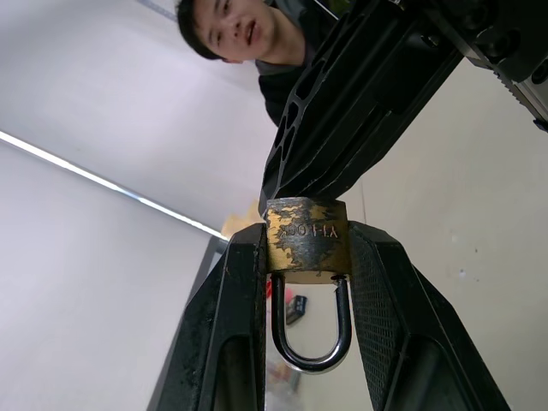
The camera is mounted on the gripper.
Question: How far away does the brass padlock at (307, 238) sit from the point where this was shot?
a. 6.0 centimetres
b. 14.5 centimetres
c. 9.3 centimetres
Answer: c. 9.3 centimetres

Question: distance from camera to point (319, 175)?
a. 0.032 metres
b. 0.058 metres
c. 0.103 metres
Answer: c. 0.103 metres

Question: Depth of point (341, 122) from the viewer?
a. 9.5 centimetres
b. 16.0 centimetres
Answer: a. 9.5 centimetres

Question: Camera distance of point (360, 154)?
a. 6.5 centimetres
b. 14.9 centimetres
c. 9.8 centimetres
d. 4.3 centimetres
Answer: c. 9.8 centimetres

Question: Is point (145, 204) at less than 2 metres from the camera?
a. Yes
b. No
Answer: a. Yes

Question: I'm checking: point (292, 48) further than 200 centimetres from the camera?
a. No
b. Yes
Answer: a. No

